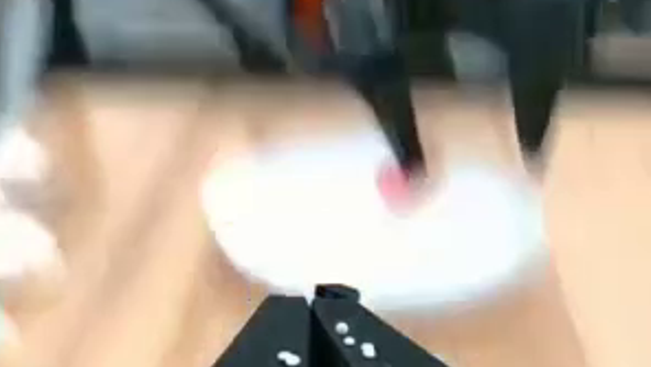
For the surface at (298, 190) versus the surface at (185, 62), the deeper object is the surface at (185, 62).
The depth of the surface at (429, 106) minus the depth of the surface at (537, 130) comes out to 22 cm.
Of the surface at (537, 302) and the surface at (139, 113), nearest the camera position is the surface at (537, 302).
In camera coordinates, the surface at (616, 337) has a depth of 36 cm.
The surface at (185, 62) lies at a distance from the surface at (298, 190) of about 28 cm.
